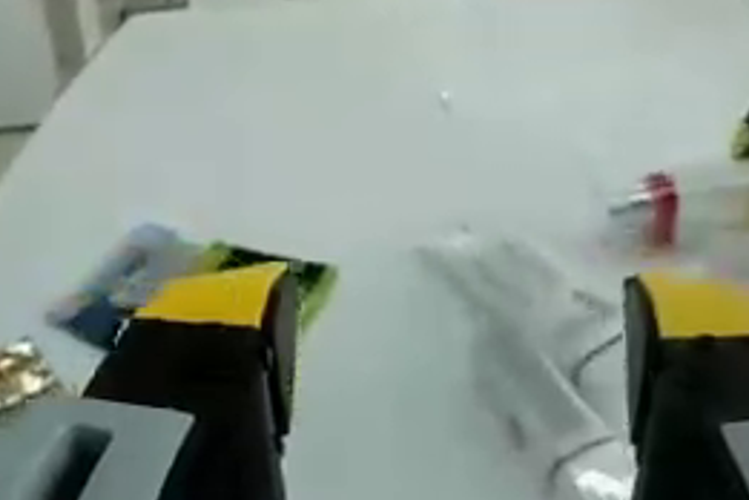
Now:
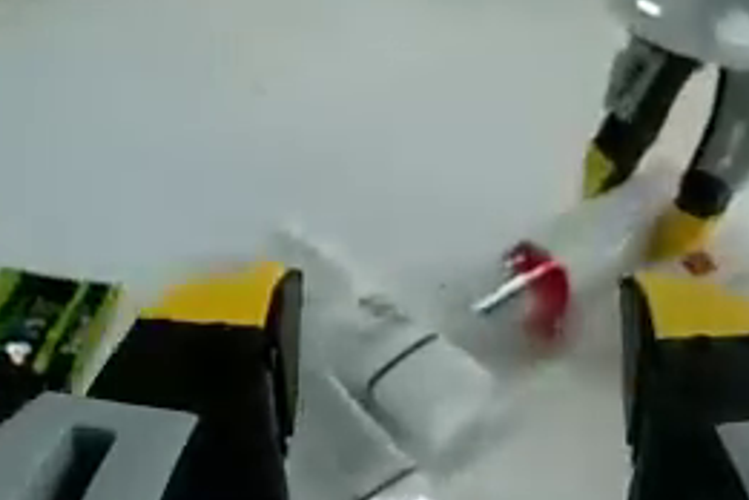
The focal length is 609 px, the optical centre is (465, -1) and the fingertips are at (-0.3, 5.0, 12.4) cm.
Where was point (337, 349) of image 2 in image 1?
[552, 335]
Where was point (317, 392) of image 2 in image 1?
[527, 372]
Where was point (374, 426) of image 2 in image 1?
[579, 401]
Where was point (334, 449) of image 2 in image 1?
[542, 419]
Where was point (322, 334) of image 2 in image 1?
[538, 323]
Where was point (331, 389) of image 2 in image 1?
[544, 369]
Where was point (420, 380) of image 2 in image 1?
[617, 366]
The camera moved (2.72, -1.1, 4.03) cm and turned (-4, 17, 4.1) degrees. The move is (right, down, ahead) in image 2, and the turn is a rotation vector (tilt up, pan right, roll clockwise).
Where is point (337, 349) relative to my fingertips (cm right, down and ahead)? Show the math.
In image 1: (552, 335)
Lens distortion: too large to triangulate
Depth by eye ≈ 22.3 cm
Right of the camera ≈ -5.4 cm
Down from the camera ≈ 14.8 cm
Offset = (right, down, depth) - fingertips = (-5.4, 14.8, 22.3) - (-0.3, 5.0, 12.4) = (-5.1, 9.8, 9.9) cm
Between the fingers? no
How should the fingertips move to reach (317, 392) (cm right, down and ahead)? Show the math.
In image 1: (527, 372)
Lens distortion: too large to triangulate
Depth by eye ≈ 19.8 cm
Right of the camera ≈ -5.8 cm
Down from the camera ≈ 15.4 cm
Offset = (right, down, depth) - fingertips = (-5.8, 15.4, 19.8) - (-0.3, 5.0, 12.4) = (-5.5, 10.4, 7.4) cm
Between the fingers? no
